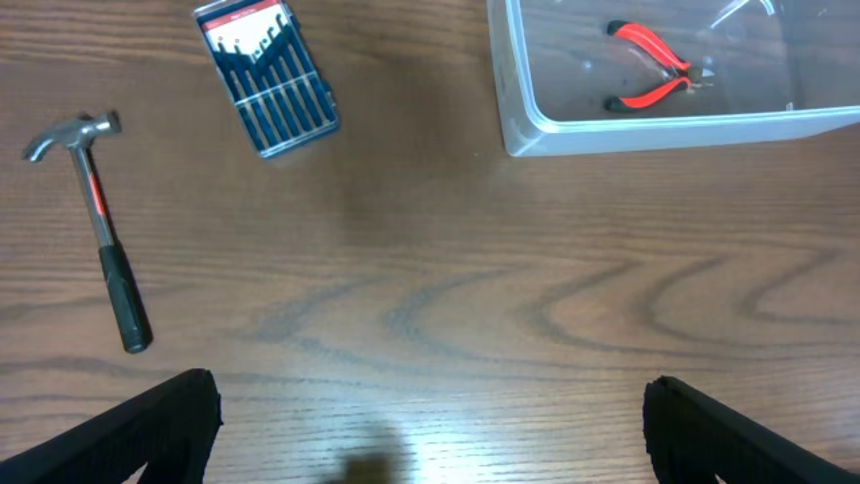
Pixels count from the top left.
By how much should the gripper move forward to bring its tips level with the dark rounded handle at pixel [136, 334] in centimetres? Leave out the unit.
18.3
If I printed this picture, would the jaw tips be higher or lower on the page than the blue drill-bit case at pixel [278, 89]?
Lower
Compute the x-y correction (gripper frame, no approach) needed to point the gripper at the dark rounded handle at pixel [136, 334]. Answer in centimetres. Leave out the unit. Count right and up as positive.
-21.7, -12.7
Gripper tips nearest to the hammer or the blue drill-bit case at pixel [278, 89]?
blue drill-bit case
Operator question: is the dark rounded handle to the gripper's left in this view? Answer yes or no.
Yes
